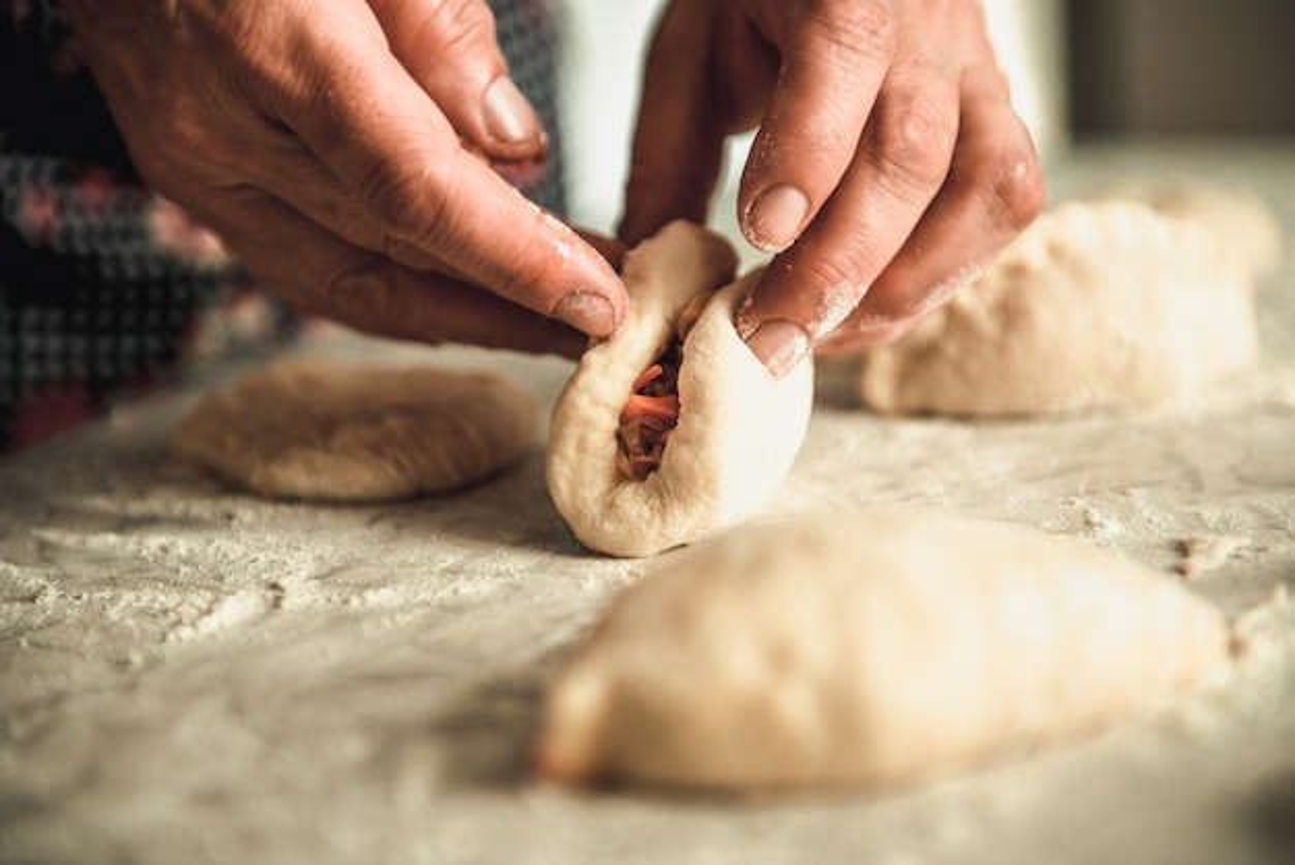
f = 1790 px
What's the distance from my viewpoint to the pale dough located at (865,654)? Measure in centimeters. around 30.0 centimeters
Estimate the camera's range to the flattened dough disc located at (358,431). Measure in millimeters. around 442 millimeters
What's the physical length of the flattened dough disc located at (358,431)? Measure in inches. around 3.6 inches
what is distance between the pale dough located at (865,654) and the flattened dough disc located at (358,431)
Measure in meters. around 0.182 meters
